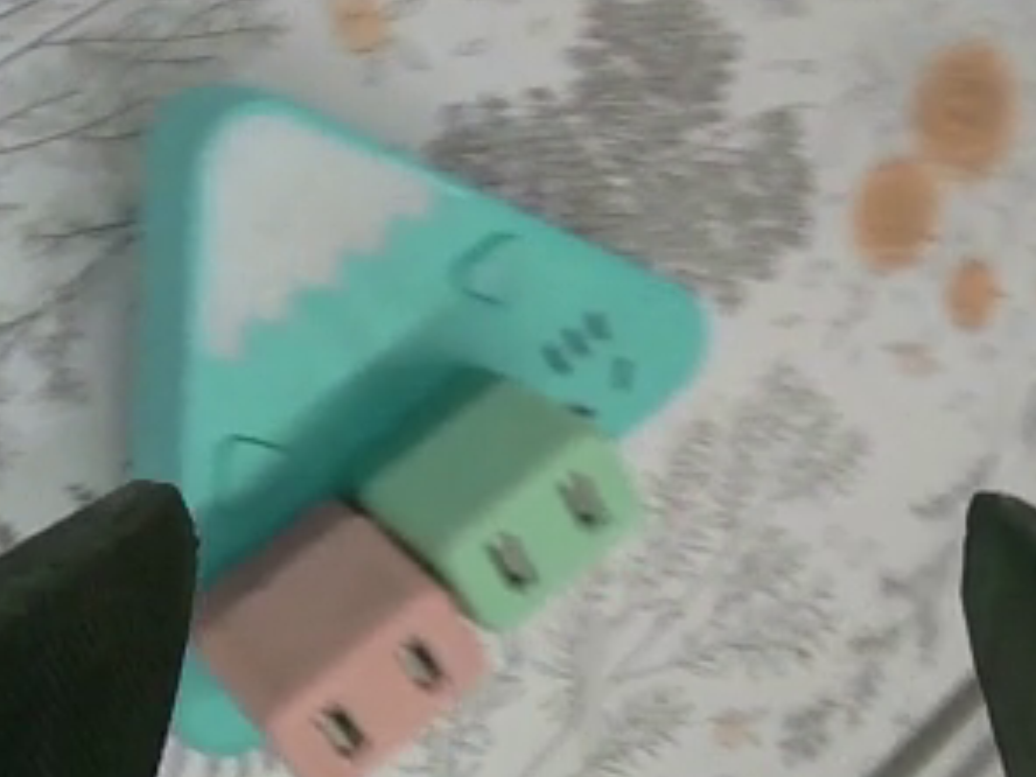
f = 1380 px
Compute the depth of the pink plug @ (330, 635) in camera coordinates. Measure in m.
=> approx. 0.243 m
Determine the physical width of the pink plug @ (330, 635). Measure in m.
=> approx. 0.039 m
